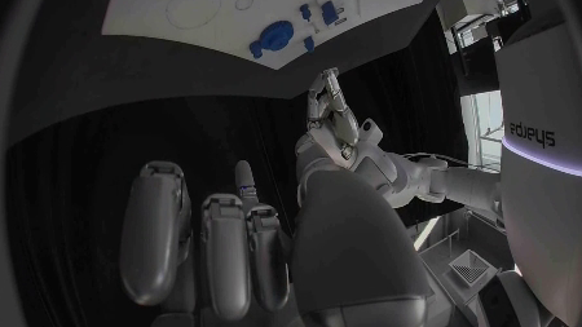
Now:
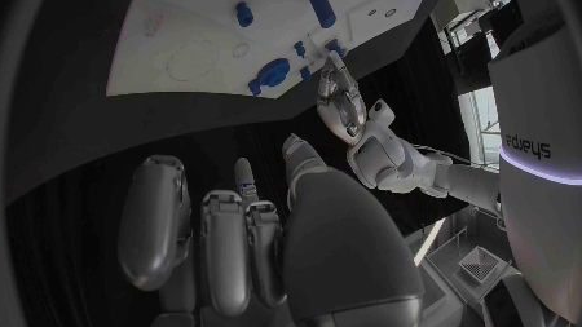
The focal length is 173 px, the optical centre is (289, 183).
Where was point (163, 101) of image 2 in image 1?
[160, 51]
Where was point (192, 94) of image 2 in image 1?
[190, 48]
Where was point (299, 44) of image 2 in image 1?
[305, 7]
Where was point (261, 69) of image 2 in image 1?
[264, 29]
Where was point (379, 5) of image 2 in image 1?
out of view
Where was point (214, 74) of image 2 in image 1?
[214, 26]
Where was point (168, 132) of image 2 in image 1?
[163, 91]
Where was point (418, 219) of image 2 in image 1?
[412, 213]
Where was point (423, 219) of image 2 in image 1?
[418, 214]
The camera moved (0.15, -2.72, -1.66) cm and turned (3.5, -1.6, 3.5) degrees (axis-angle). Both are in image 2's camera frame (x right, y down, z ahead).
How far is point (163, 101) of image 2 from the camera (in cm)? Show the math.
Same point in image 1: (160, 51)
Lens distortion: too large to triangulate
Depth by eye ≈ 19.8 cm
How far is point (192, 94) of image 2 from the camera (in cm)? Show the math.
Same point in image 1: (190, 48)
Lens distortion: too large to triangulate
Depth by eye ≈ 22.9 cm
